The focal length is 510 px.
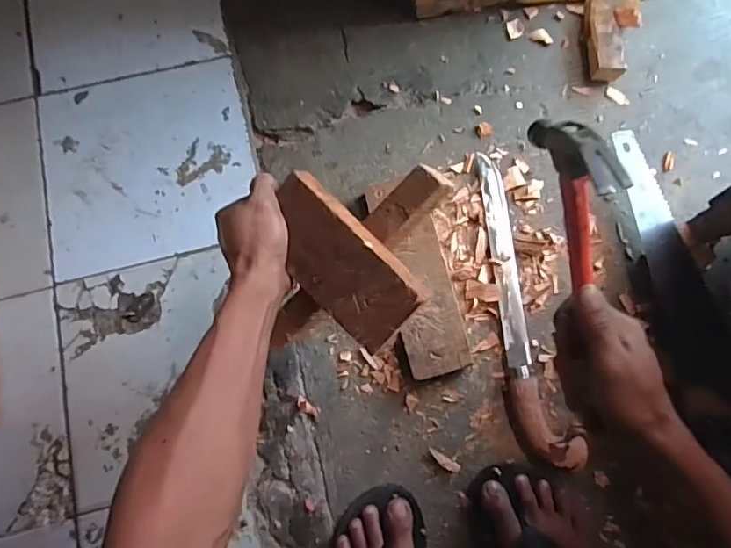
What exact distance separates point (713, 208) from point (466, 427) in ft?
1.38

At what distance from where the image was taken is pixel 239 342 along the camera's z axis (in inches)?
16.79

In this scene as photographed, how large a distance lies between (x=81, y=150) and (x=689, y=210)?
86.2 centimetres

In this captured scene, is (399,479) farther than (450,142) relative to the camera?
No

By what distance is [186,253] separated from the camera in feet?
2.35

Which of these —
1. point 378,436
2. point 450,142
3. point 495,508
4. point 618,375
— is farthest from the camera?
point 450,142

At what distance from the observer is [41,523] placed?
0.64 m

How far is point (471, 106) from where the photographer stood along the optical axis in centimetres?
74.0

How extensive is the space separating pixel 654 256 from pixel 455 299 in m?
0.27

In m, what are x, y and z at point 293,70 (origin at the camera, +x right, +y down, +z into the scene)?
(-0.109, -0.312, 0.787)

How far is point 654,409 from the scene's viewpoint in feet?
1.14

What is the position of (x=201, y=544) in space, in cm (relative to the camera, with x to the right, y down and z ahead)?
(-10.5, 17.5, 33.8)

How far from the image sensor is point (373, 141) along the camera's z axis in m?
0.74

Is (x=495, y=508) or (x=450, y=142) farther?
(x=450, y=142)

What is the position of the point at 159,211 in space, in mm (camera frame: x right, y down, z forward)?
(-283, -87, 726)

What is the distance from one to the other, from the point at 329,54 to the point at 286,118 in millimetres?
123

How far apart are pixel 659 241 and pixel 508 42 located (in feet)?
1.23

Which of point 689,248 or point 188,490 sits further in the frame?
point 689,248

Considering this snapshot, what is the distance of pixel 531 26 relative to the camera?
75.7 cm

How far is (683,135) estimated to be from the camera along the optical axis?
70.1cm

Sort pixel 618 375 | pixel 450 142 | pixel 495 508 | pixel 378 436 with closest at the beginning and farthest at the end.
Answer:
pixel 618 375 < pixel 495 508 < pixel 378 436 < pixel 450 142

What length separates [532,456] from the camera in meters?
0.61

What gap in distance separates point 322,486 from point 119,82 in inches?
25.50
